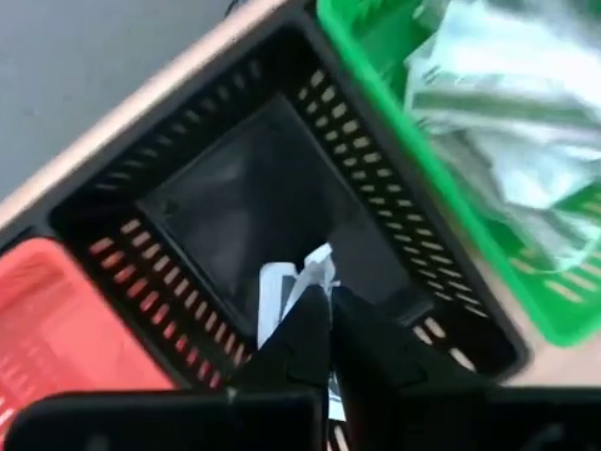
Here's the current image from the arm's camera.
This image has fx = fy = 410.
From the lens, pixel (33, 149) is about 0.182 meters away.
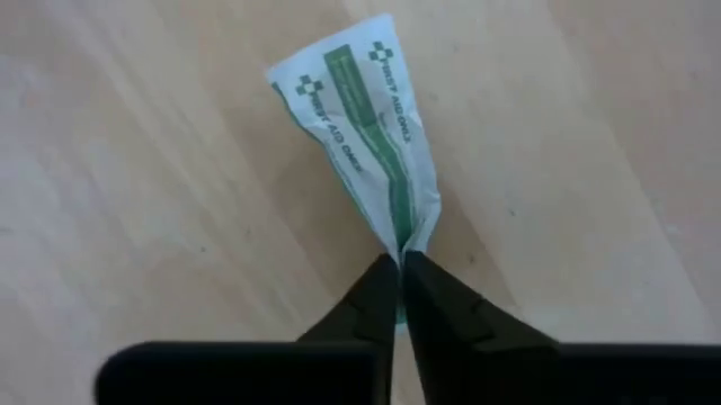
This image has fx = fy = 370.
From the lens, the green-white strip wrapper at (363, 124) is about 0.096 meters away.
